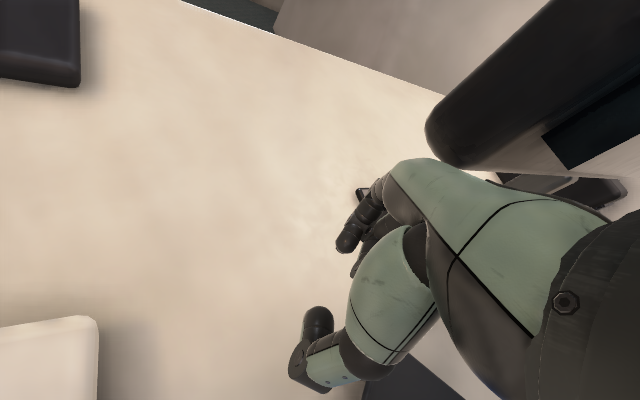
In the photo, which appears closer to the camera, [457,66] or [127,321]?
[127,321]

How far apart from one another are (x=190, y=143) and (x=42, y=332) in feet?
0.772

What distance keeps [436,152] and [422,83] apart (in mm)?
1163

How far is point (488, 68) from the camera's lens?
0.157m

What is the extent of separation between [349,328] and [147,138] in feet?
1.069

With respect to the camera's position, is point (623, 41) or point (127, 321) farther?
point (127, 321)

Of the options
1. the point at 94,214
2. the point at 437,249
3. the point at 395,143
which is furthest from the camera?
the point at 395,143

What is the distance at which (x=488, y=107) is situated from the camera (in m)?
0.156

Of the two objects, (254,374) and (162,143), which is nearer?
(254,374)

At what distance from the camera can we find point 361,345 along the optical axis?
9.7cm

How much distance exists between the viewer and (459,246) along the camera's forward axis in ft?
0.222

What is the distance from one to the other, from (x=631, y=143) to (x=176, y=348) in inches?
13.32

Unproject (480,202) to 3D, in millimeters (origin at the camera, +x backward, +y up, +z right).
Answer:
(-72, -1, 40)

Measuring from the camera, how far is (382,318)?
0.089 meters

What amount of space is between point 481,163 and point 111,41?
0.454 meters

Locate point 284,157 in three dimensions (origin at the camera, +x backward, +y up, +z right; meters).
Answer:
(-0.427, 0.063, -0.053)

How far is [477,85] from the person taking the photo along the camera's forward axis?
0.528 feet

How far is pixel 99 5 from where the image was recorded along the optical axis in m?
0.390

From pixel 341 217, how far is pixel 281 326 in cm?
18.1

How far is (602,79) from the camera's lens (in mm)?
132

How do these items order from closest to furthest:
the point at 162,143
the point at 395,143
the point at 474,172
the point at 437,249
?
the point at 437,249, the point at 162,143, the point at 395,143, the point at 474,172

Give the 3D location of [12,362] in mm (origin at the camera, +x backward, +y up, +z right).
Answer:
(-157, -89, -169)

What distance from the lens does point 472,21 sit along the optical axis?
1032mm
